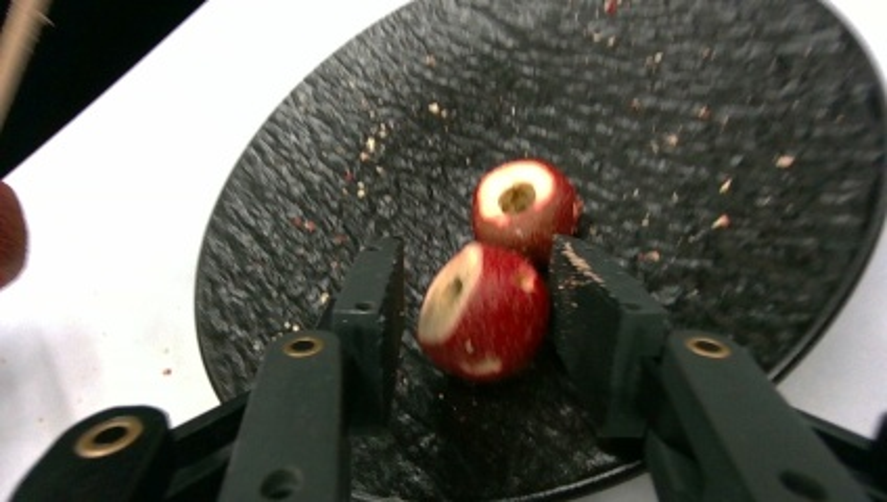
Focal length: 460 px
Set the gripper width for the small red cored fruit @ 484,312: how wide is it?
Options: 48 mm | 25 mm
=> 25 mm
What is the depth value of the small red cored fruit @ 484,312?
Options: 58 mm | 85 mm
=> 85 mm
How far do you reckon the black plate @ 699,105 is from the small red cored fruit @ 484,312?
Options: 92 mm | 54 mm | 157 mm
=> 92 mm
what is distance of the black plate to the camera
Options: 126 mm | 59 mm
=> 126 mm
